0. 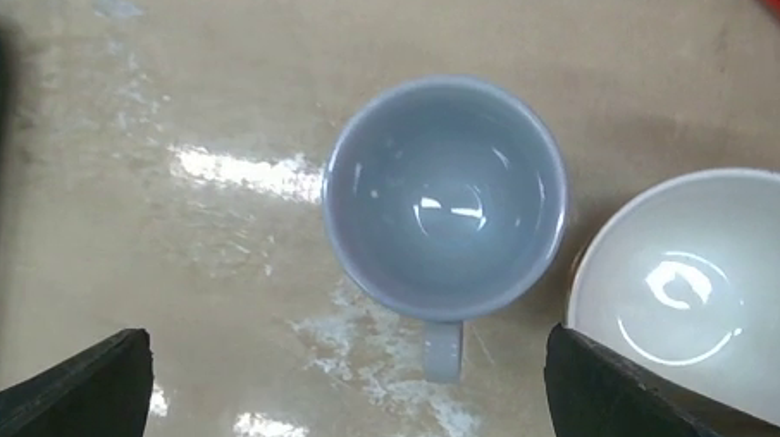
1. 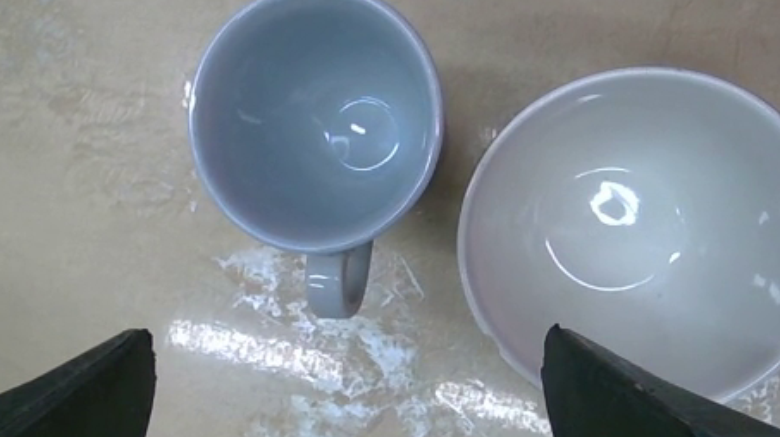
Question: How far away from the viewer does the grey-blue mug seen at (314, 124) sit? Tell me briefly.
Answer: Maybe 284 mm.

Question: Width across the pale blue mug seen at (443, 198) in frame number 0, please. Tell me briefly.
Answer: Something like 85 mm.

